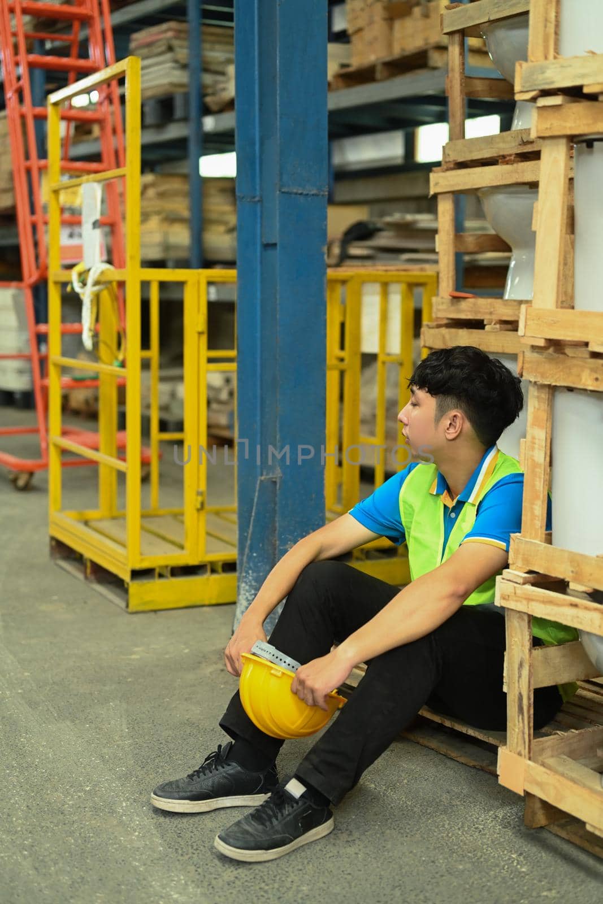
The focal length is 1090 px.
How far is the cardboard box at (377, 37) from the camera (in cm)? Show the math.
Endpoints: (377, 19), (378, 60)
True span ≈ 27.6 cm
Span in the image = √((378 - 377)² + (60 - 19)²) = 41 px
Distance = focal length · true span / span in the image = 1090 · 27.6 / 41 = 733.8 cm
